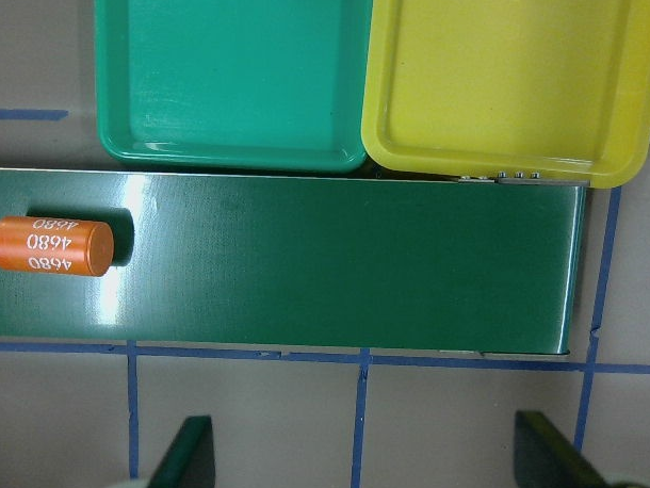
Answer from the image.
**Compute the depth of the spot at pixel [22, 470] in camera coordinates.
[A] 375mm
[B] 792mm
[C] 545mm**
[C]

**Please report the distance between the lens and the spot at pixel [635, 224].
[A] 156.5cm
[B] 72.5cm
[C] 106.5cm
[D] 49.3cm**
[D]

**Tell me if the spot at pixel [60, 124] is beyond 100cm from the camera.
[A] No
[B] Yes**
[A]

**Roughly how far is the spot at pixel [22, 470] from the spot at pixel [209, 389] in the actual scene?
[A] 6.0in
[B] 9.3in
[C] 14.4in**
[B]

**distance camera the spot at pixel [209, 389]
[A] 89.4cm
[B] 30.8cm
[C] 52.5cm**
[C]

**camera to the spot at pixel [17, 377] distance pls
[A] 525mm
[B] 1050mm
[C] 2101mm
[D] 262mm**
[A]

